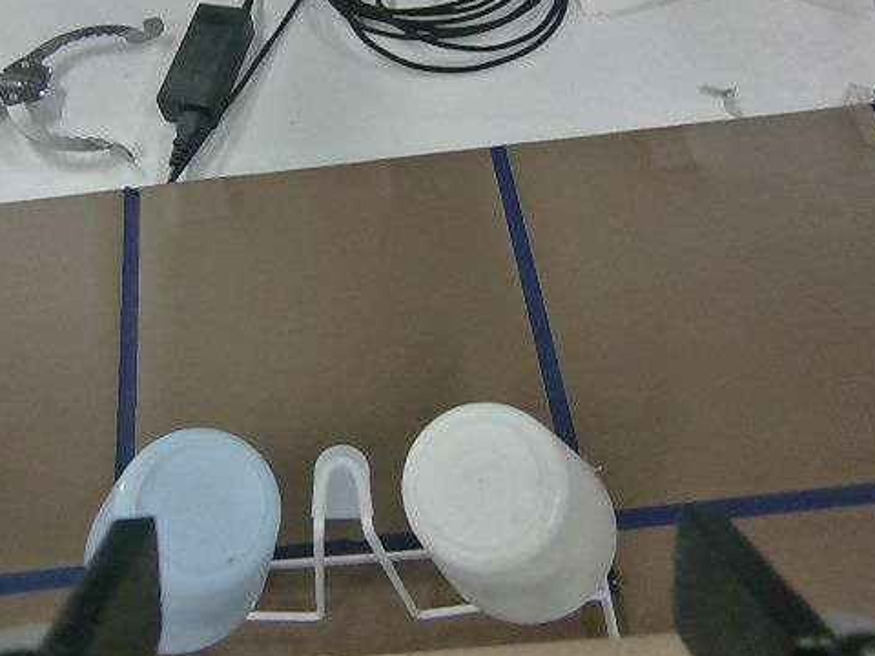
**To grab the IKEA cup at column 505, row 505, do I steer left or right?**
right

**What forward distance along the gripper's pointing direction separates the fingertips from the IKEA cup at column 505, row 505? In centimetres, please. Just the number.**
12.1

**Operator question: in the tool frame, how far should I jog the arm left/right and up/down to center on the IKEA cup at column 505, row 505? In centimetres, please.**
4.0 right; 5.0 down

